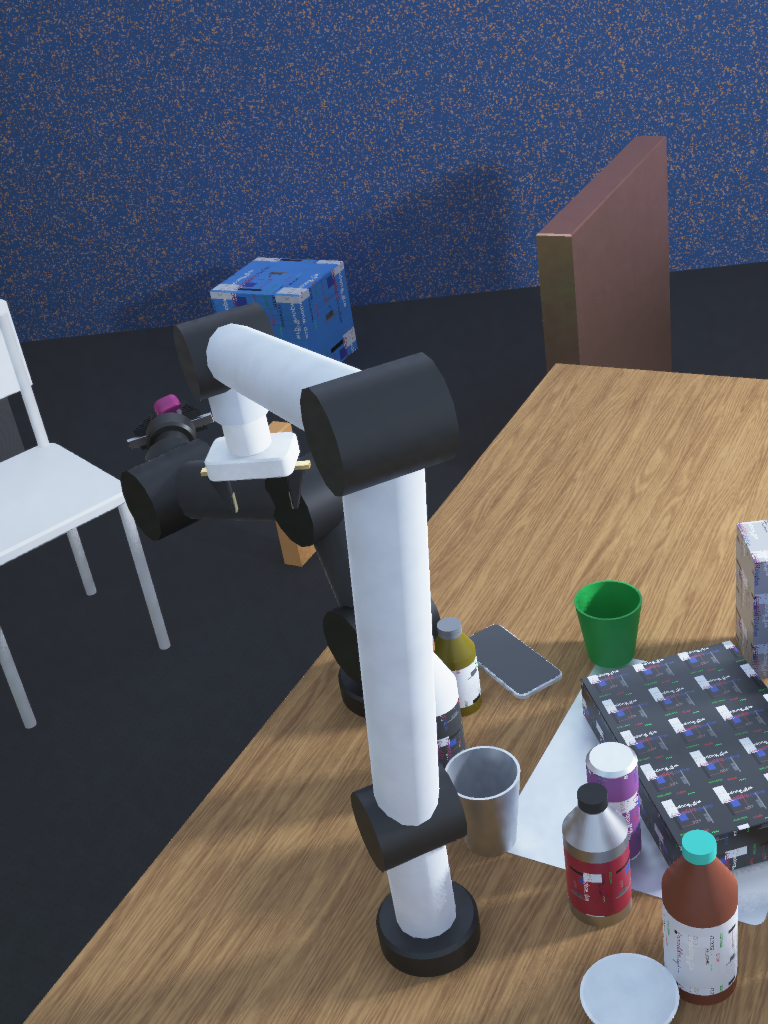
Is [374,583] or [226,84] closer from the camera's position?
[374,583]

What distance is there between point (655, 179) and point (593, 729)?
238.3cm

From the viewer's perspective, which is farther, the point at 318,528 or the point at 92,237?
the point at 92,237

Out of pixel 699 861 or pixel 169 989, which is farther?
pixel 169 989

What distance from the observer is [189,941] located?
1322 mm

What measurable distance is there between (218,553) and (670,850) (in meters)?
2.296

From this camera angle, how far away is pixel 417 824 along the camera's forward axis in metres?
1.151

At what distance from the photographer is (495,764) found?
1372 mm

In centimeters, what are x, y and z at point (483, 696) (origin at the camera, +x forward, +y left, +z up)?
(159.6, -12.9, -23.9)

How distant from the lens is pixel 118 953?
132.2 cm

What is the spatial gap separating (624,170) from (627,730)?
7.393ft

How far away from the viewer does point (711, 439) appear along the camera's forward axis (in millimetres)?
2075

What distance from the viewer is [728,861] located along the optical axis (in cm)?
129.0

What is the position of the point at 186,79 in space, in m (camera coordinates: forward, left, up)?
(4.468, 0.717, 1.569)

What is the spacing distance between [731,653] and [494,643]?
1.054ft

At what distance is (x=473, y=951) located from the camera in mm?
1251

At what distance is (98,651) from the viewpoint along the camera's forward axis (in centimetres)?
312.6
